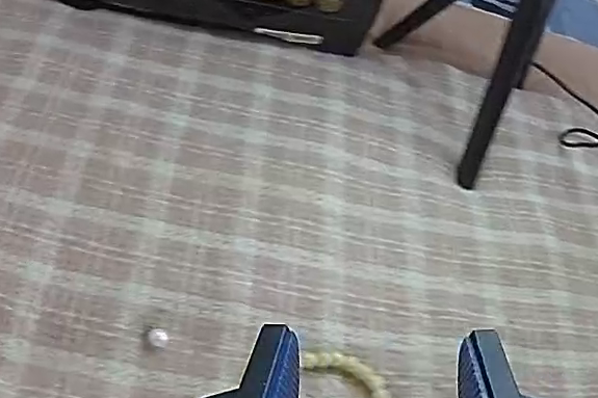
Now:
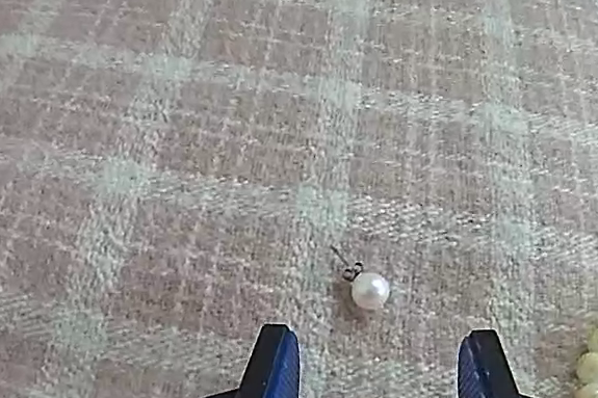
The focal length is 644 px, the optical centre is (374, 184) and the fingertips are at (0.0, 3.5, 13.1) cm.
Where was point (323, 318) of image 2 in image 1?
[137, 350]
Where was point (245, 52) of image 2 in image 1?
[102, 199]
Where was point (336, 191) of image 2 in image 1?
[145, 285]
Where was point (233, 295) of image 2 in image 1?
[92, 336]
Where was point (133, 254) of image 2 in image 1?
[43, 312]
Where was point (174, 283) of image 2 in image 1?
[63, 329]
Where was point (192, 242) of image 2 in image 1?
[72, 308]
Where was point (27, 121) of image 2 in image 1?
out of view
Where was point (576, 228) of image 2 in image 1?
[275, 310]
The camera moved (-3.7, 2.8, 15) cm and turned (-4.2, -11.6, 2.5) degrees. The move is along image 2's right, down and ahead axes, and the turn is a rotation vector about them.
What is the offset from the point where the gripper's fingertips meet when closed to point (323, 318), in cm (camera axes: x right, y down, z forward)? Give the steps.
Same point in image 1: (137, 350)
Lens distortion: too large to triangulate
Depth ≈ 14.1 cm
Right of the camera = (x − centre x) × depth ÷ focal length = (323 − 374) × 14.1 ÷ 644 = -1.1 cm
Down from the camera = (y − centre y) × depth ÷ focal length = (318 − 184) × 14.1 ÷ 644 = 2.9 cm
Offset = (right, down, depth) − fingertips = (-1.1, 2.9, 14.1) − (0.0, 3.5, 13.1) = (-1.1, -0.6, 1.0) cm
Between the fingers? maybe
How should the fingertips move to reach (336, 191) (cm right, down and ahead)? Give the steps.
Same point in image 1: (145, 285)
Lens distortion: too large to triangulate
Depth ≈ 16.1 cm
Right of the camera = (x − centre x) × depth ÷ focal length = (336 − 374) × 16.1 ÷ 644 = -1.0 cm
Down from the camera = (y − centre y) × depth ÷ focal length = (191 − 184) × 16.1 ÷ 644 = 0.2 cm
Offset = (right, down, depth) − fingertips = (-1.0, 0.2, 16.1) − (0.0, 3.5, 13.1) = (-1.0, -3.3, 3.0) cm
Between the fingers? no
